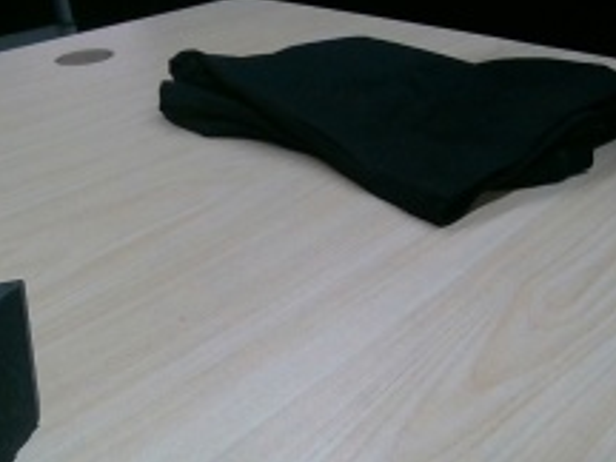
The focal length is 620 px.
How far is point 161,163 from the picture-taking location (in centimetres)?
34.3

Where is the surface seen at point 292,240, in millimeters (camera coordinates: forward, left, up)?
(271, 7, -5)

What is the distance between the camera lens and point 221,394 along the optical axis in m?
0.194

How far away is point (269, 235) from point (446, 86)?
0.491 ft

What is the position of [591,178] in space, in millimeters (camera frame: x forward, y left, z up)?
(312, -139, 26)

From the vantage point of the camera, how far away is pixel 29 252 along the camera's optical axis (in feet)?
0.881

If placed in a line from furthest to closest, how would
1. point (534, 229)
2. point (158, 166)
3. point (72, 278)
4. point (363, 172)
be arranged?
point (158, 166) > point (363, 172) > point (534, 229) > point (72, 278)

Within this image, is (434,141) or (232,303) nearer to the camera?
(232,303)

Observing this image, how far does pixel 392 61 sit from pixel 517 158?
0.159 m

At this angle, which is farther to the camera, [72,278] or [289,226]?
[289,226]

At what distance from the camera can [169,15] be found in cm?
65.0

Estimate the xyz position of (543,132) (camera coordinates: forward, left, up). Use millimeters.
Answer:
(301, -111, 46)

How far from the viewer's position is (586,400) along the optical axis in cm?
18.8

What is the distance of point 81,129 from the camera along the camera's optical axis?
392mm

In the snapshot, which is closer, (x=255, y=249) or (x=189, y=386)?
(x=189, y=386)

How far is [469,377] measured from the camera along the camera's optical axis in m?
0.198

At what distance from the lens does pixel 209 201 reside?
30.5 centimetres

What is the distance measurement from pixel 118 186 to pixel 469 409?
0.699ft

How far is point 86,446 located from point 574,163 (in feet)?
0.850

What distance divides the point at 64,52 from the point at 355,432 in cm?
48.4

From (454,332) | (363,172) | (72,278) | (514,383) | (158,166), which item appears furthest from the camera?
(158,166)

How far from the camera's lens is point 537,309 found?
22.7 cm

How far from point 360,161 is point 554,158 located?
95 mm
